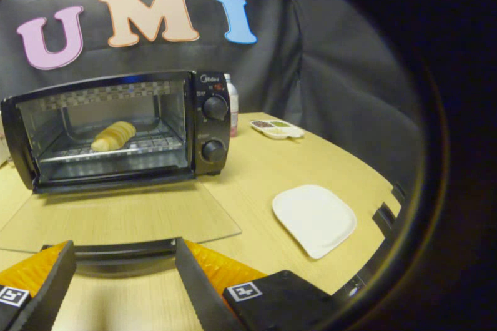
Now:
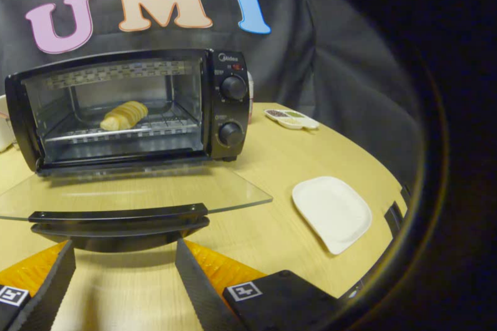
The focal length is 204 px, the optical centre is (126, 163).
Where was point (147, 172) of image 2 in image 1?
[136, 188]
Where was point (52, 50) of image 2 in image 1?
[43, 65]
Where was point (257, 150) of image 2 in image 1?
[241, 162]
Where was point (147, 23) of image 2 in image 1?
[135, 38]
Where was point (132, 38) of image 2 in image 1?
[121, 53]
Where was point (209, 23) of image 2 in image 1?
[196, 36]
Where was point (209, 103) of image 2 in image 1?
[192, 124]
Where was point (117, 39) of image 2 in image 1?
[107, 54]
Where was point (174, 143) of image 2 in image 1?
[161, 160]
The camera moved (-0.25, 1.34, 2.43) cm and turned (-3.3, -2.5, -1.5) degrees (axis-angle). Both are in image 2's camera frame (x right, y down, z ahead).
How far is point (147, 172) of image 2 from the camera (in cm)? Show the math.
Same point in image 1: (136, 188)
Lens distortion: small
Without the rotation = (136, 188) rotated by (3.3, 2.5, 1.5) degrees = (144, 177)
Disparity in y = 177 - 172 = 5 px, too small to triangulate
Depth ≈ 33.0 cm
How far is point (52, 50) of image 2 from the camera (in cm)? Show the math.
Same point in image 1: (43, 65)
Lens distortion: too large to triangulate
Depth ≈ 63.7 cm
